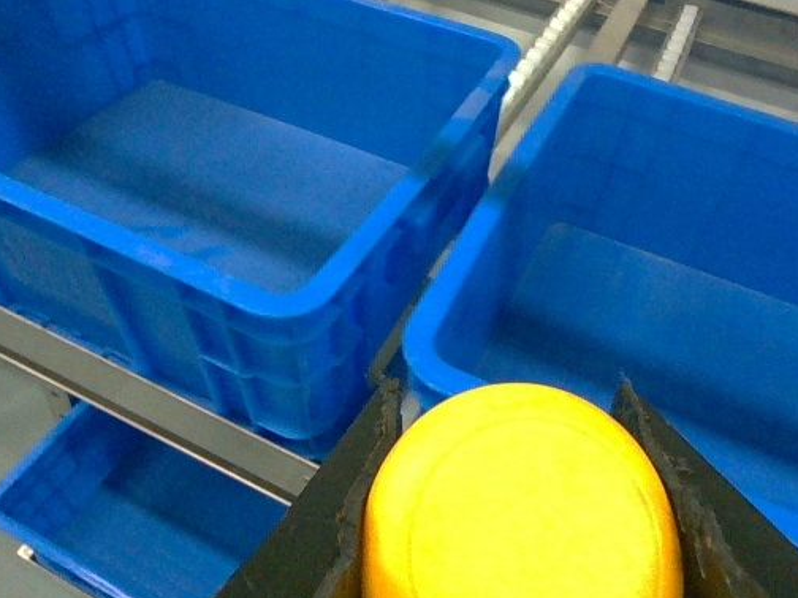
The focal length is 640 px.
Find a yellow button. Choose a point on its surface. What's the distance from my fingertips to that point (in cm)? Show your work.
Where the fingertips would meet: at (502, 409), depth: about 10.1 cm
Yellow button: at (520, 513), depth: about 6.9 cm
Forward = object depth - fingertip depth = 6.9 - 10.1 = -3.2 cm
Right of the fingertips: about -0.1 cm
Down from the fingertips: about 0.4 cm
Distance = sqrt(forward^2 + right^2 + down^2) = sqrt((-3.2)^2 + (-0.1)^2 + 0.4^2) = 3.2 cm
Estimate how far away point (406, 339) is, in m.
0.294
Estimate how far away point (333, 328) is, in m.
0.355
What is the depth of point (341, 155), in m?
0.630
